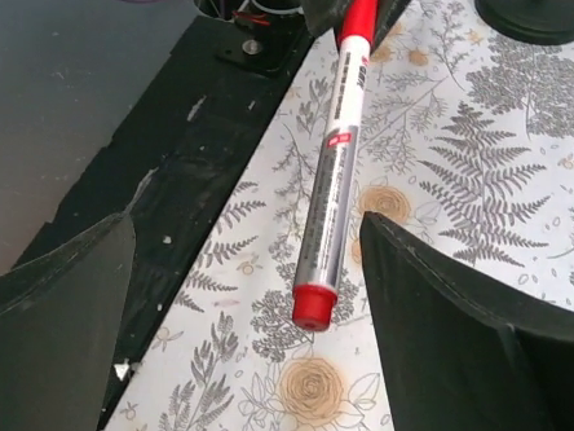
**Question:** Robot, is the red cap at (316, 300) under 17 mm from your finger tips?
**Answer:** No

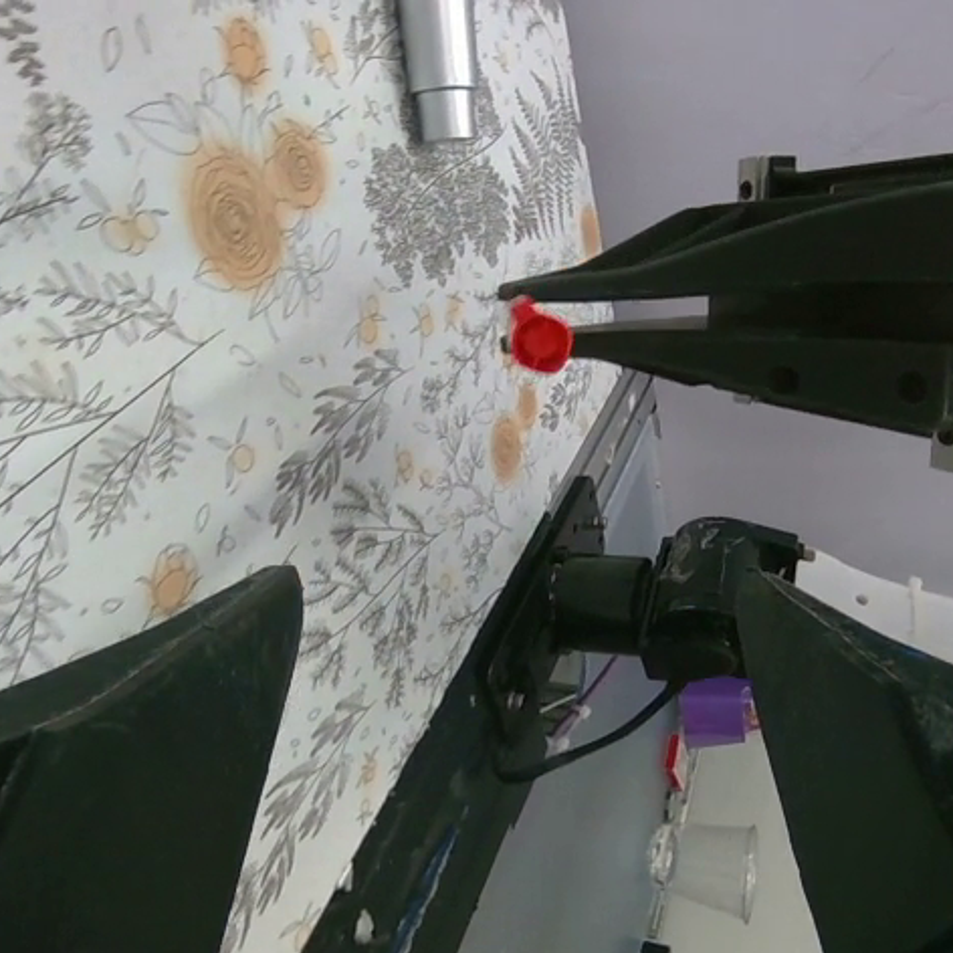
**Question:** Robot, is the red cap at (540, 338) under 30 mm from your finger tips?
**Answer:** No

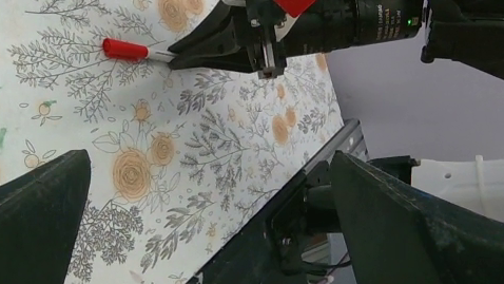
**Question:** Robot, is the white red-tipped marker under 480 mm from your finger tips?
**Answer:** Yes

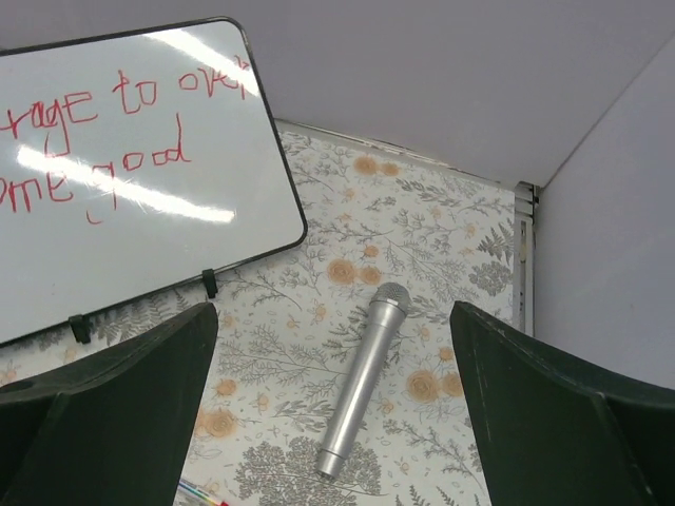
**Question:** Robot, is the whiteboard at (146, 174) under 700 mm from your finger tips?
**Answer:** Yes

